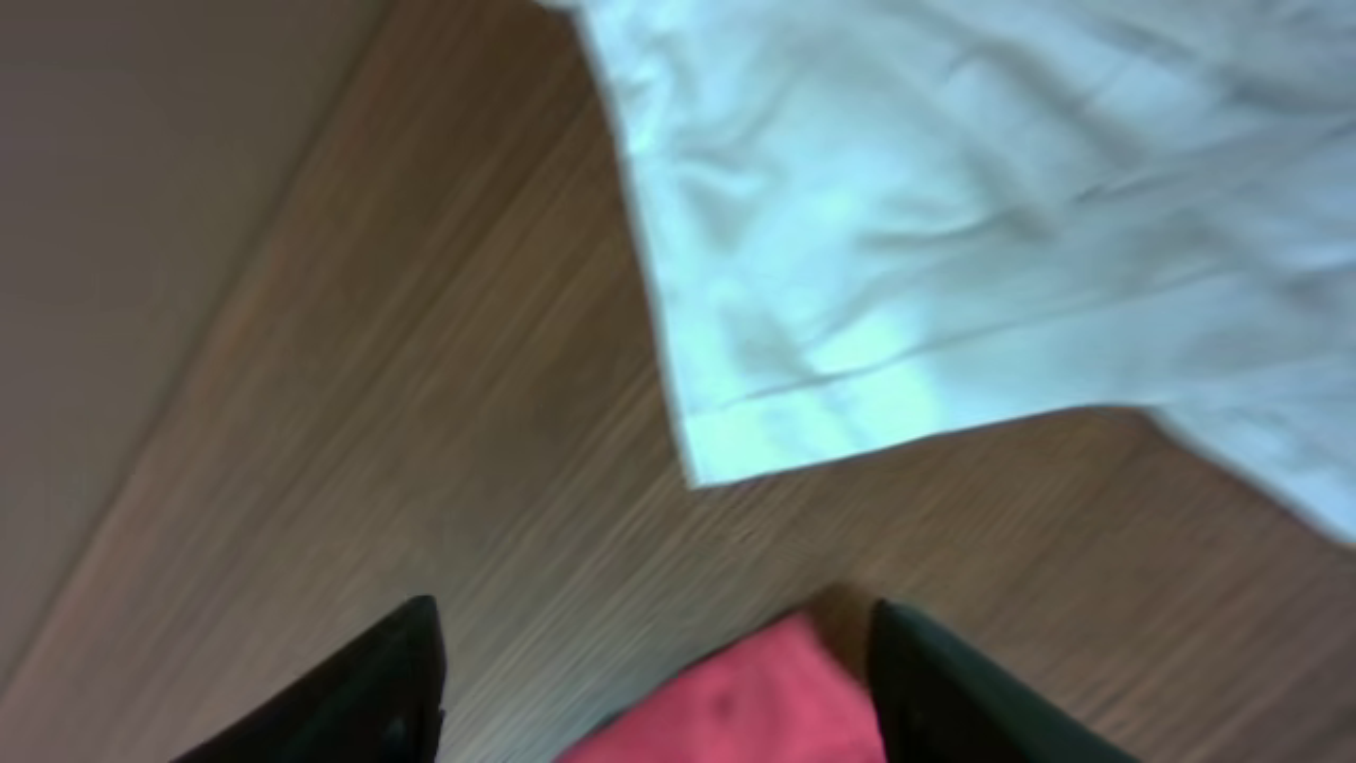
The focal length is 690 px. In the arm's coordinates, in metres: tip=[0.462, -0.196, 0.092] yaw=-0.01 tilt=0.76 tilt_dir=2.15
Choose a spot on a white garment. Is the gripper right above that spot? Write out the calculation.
White garment: at (996, 202)
Going straight down, the gripper lands at: (849, 571)
Error right in the picture ≈ 0.043 m
Error up in the picture ≈ 0.093 m
Picture right, in the arm's axes = (cos(yaw), sin(yaw)) = (cos(-0.01), sin(-0.01)) = (1.000, -0.010)
Picture up, in the arm's axes = (-sin(yaw), cos(yaw)) = (0.010, 1.000)
Move = error right · picture right + error up · picture up = 0.043 · (1.000, -0.010) + 0.093 · (0.010, 1.000) = (0.044, 0.093) m
Goal = tip + move = (0.462, -0.196) + (0.044, 0.093) = (0.506, -0.103) m
Length of the move = √(0.044² + 0.093²) = 0.103 m
Lined up (within 0.02 m)? 0.103 ≥ 0.02, so no
